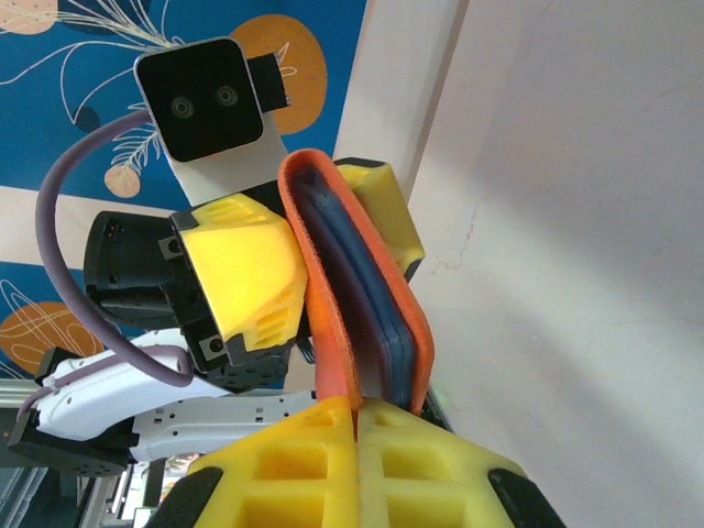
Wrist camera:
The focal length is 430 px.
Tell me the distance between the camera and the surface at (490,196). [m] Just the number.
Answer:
0.477
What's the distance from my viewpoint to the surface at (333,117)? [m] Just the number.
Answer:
0.661
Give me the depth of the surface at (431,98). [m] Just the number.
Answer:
0.658
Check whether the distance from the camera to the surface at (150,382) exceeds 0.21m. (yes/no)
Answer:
yes
